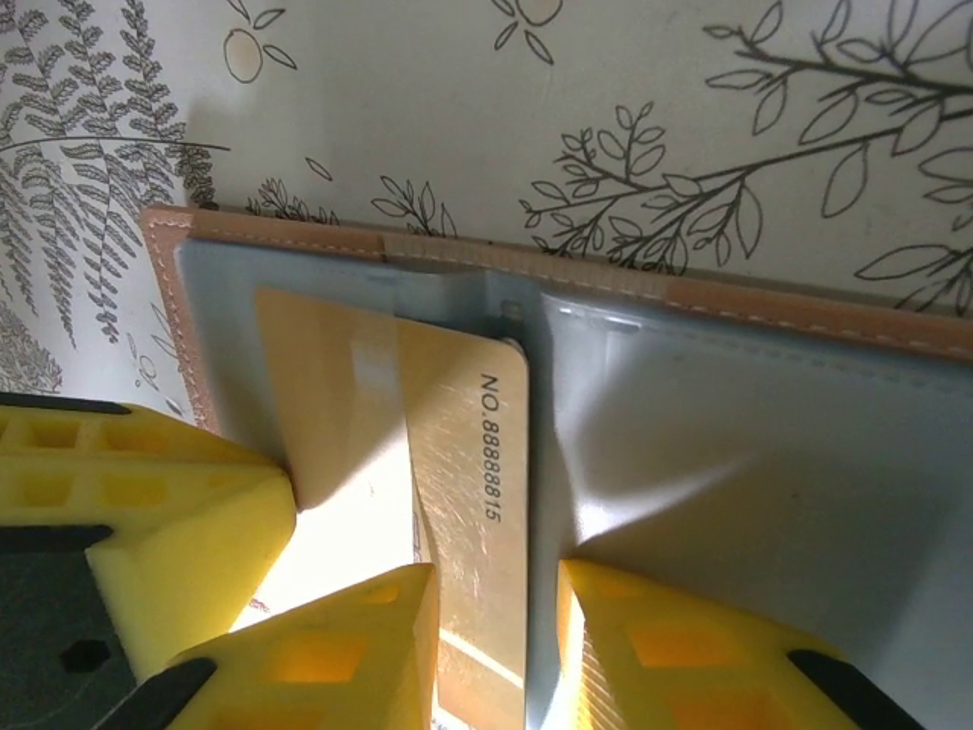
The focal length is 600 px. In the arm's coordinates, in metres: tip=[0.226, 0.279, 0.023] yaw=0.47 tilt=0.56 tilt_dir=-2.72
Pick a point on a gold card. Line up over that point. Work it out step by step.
Gold card: at (464, 517)
Spot straight below the gripper: (510, 575)
Offset right in the picture ≈ -0.008 m
Offset up in the picture ≈ 0.009 m
Picture right, in the arm's axes = (cos(yaw), sin(yaw)) = (cos(0.47), sin(0.47)) = (0.892, 0.453)
Picture up, in the arm's axes = (-sin(yaw), cos(yaw)) = (-0.453, 0.892)
Move = offset right × picture right + offset up × picture up = -0.008 × (0.892, 0.453) + 0.009 × (-0.453, 0.892) = (-0.011, 0.004) m
Target = tip + move = (0.226, 0.279) + (-0.011, 0.004) = (0.215, 0.283) m
Length of the move = √((-0.011)² + 0.004²) = 0.012 m
Lined up before moving (within 0.02 m)? 0.012 < 0.02, so yes
